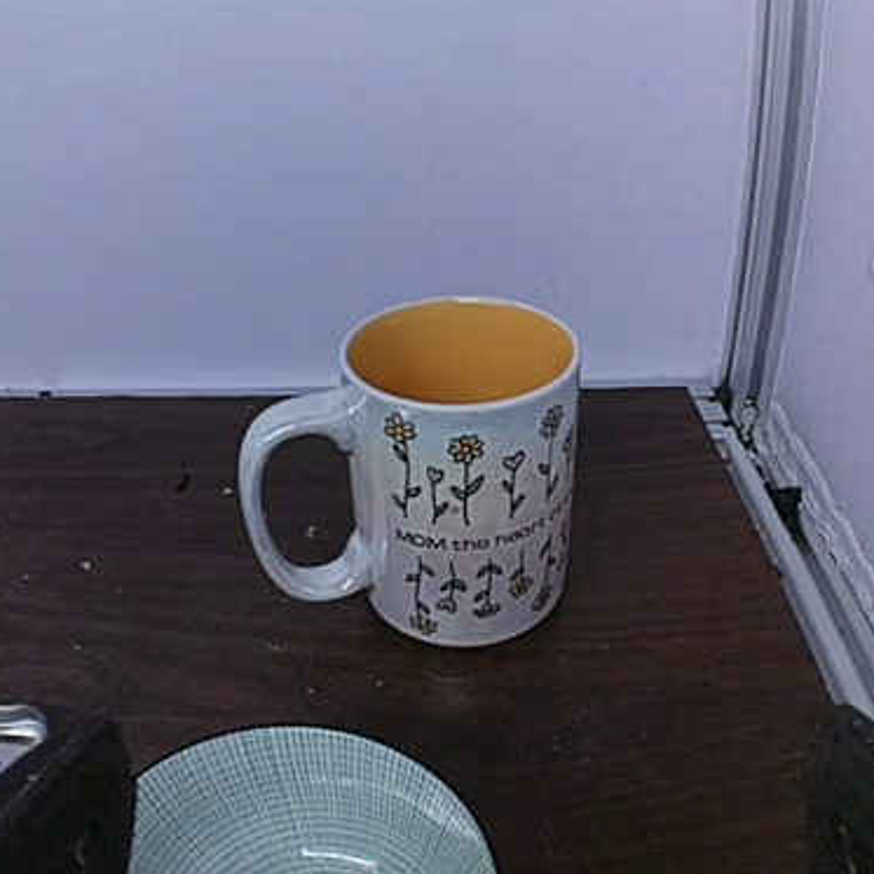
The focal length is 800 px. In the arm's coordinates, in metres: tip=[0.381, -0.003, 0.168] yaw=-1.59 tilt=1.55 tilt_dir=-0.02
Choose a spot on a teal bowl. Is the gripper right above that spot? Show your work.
Teal bowl: pixel (312, 828)
Going straight down, the gripper lands: below the image
Gap right in the image ~ -0.047 m
Gap up in the image ~ 0.064 m
Image right, in the arm's axes = (cos(yaw), sin(yaw)) = (cos(-1.59), sin(-1.59)) = (-0.019, -1.000)
Image up, in the arm's axes = (-sin(yaw), cos(yaw)) = (1.000, -0.019)
Move = gap right * image right + gap up * image up = -0.047 * (-0.019, -1.000) + 0.064 * (1.000, -0.019) = (0.065, 0.046) m
Goal = tip + move = (0.381, -0.003) + (0.065, 0.046) = (0.446, 0.043) m
Length of the move = sqrt(0.065**2 + 0.046**2) = 0.080 m
Lined up (within 0.02 m)? 0.080 >= 0.02, so no
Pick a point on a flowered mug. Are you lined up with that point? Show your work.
Flowered mug: pixel (465, 467)
Going straight down, the gripper lands: below the image
Gap right in the image ~ 0.001 m
Gap up in the image ~ 0.156 m
Image right, in the arm's axes = (cos(yaw), sin(yaw)) = (cos(-1.59), sin(-1.59)) = (-0.019, -1.000)
Image up, in the arm's axes = (-sin(yaw), cos(yaw)) = (1.000, -0.019)
Move = gap right * image right + gap up * image up = 0.001 * (-0.019, -1.000) + 0.156 * (1.000, -0.019) = (0.156, -0.004) m
Goal = tip + move = (0.381, -0.003) + (0.156, -0.004) = (0.537, -0.007) m
Length of the move = sqrt(0.156**2 + (-0.004)**2) = 0.156 m
Lined up (within 0.02 m)? 0.156 >= 0.02, so no
